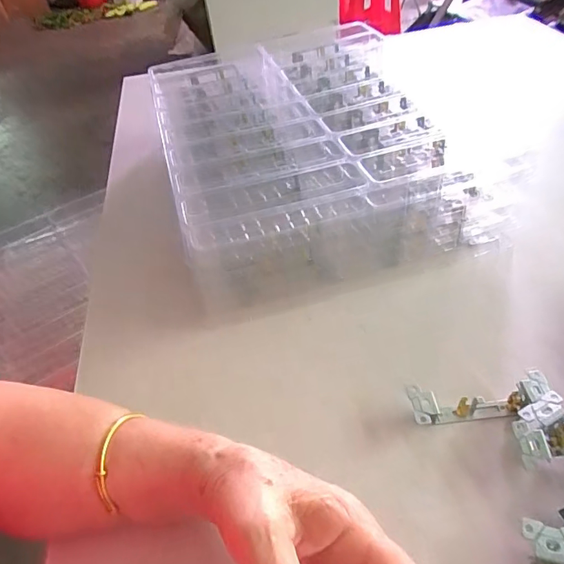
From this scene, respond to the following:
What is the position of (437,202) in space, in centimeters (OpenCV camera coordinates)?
(15.3, -7.8, 43.7)

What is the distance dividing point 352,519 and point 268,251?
24.9 centimetres

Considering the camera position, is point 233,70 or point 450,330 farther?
point 233,70

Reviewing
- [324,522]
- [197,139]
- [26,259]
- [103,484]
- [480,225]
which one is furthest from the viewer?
[26,259]

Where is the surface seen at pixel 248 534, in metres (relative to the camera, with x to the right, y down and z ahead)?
(-0.016, 0.119, 0.212)

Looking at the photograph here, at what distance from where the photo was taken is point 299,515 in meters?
0.23

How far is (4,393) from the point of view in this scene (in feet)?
1.10

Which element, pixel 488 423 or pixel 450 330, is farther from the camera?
pixel 450 330

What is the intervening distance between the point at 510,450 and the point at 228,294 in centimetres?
27.2

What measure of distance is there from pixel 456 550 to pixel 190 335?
0.28 m

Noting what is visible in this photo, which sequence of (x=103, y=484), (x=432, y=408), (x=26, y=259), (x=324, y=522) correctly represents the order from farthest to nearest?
(x=26, y=259) → (x=432, y=408) → (x=103, y=484) → (x=324, y=522)

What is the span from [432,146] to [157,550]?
42.1 centimetres

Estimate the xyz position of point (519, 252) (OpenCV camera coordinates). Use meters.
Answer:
(0.254, -0.032, 0.474)

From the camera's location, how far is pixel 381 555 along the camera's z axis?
211 mm

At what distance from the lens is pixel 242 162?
0.49 m

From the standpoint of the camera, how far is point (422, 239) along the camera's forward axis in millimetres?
468

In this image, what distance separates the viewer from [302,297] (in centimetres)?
46.0

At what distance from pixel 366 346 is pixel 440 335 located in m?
0.07

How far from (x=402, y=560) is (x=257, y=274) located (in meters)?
0.27

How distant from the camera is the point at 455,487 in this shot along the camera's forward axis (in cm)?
30.7

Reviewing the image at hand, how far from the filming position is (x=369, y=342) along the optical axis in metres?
0.42

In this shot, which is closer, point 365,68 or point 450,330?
point 450,330

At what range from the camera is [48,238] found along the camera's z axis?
36.02 inches
